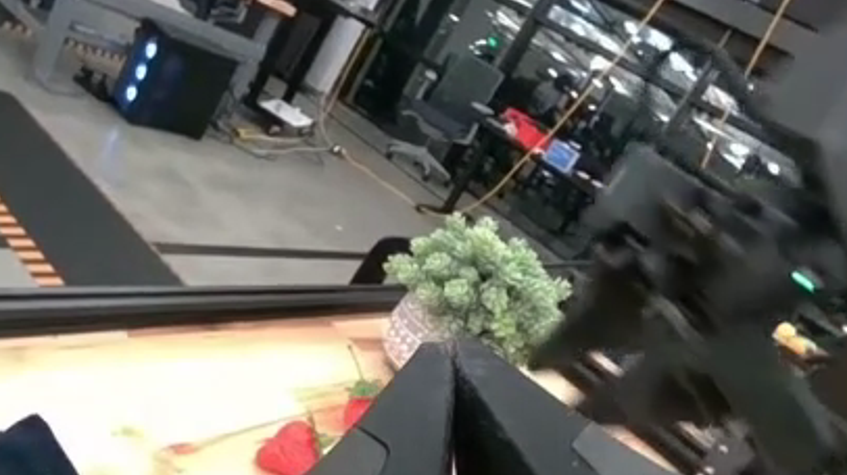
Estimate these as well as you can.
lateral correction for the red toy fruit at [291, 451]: Left: 2.5in.
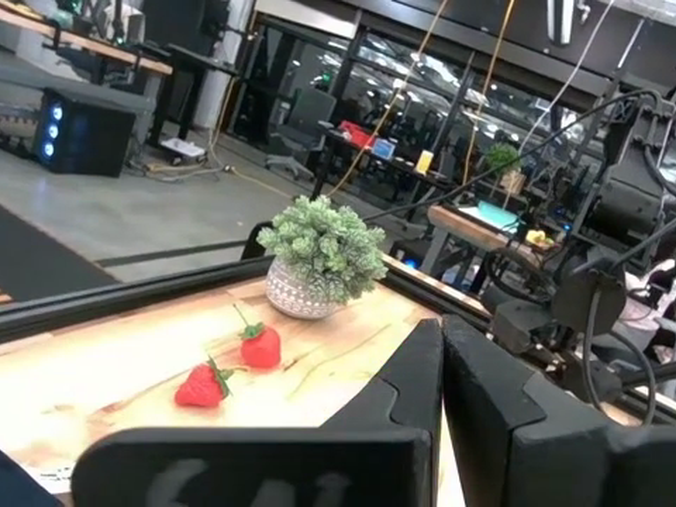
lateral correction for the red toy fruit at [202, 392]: Left: 6.2in.
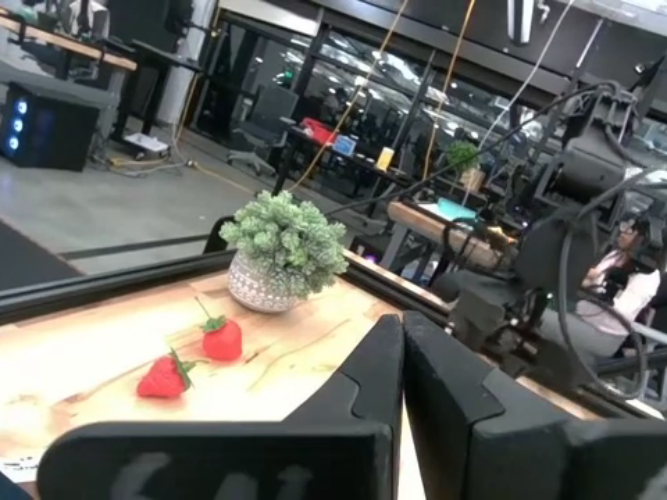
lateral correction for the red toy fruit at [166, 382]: Left: 6.2in.
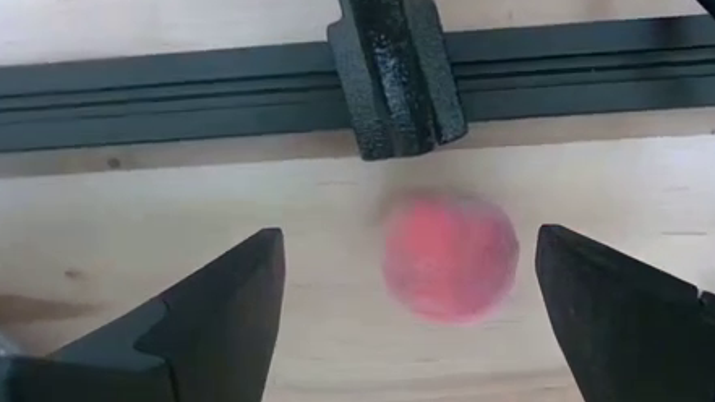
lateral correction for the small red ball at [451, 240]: Right: 0.5in.
